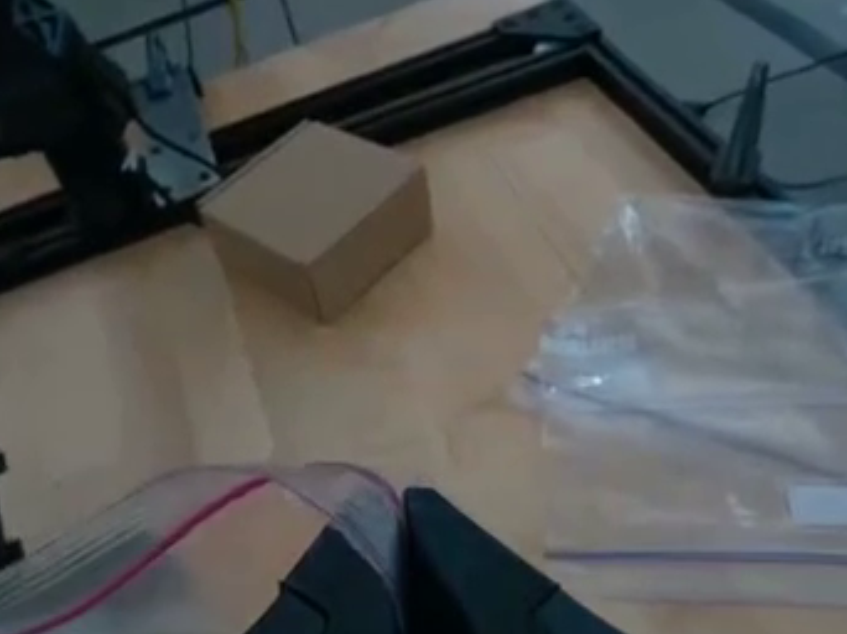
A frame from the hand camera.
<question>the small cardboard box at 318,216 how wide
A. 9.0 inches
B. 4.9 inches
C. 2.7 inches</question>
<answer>B</answer>
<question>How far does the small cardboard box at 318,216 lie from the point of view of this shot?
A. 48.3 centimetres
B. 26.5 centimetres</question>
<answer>A</answer>
